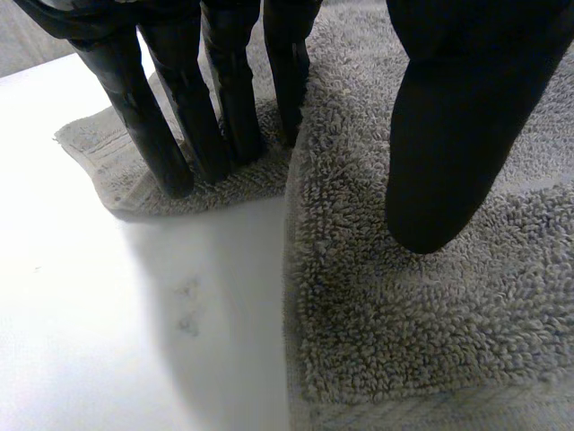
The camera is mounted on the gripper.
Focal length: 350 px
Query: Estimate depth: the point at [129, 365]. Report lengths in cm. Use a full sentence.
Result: Relative to the camera, the point at [129, 365] sits at a depth of 24.6cm.
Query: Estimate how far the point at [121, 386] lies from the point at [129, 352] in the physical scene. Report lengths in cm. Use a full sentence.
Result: The actual distance between the point at [129, 352] and the point at [121, 386] is close to 2.3cm.
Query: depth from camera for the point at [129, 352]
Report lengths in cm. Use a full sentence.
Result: Measured from the camera, the point at [129, 352] is 25.1cm away.
